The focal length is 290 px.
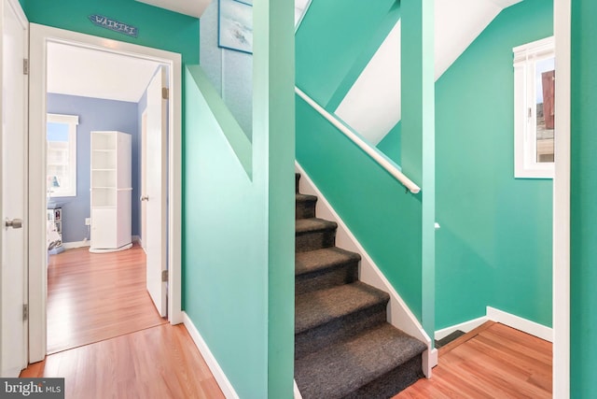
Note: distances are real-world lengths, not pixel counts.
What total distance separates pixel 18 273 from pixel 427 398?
7.81 feet

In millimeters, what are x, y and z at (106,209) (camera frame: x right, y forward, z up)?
(-3092, 4691, -166)

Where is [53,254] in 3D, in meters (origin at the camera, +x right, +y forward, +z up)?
(-3.65, 4.34, -0.82)

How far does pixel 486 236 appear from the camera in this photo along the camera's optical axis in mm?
2707

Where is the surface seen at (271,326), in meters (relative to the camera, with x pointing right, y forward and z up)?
(-0.10, 1.14, -0.50)

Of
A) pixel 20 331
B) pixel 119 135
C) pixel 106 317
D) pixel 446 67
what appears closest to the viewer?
pixel 20 331

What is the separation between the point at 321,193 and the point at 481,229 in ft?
5.13

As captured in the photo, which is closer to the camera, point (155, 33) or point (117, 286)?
point (155, 33)

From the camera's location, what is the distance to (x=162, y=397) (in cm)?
156

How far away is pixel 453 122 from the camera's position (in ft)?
9.57

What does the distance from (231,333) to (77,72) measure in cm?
406

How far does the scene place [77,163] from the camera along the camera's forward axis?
489 cm

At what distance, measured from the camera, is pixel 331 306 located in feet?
5.86

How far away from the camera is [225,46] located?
102 inches

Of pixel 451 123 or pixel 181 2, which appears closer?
pixel 181 2

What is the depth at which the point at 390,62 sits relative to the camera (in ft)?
8.67

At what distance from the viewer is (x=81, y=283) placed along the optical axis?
317cm

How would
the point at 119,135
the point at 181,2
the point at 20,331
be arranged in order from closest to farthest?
the point at 20,331, the point at 181,2, the point at 119,135

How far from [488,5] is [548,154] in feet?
4.43

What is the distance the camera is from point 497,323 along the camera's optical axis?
8.42 feet

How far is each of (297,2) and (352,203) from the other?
7.29 feet

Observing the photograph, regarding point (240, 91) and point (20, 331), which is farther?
point (240, 91)

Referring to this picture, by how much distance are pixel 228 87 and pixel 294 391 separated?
241 cm
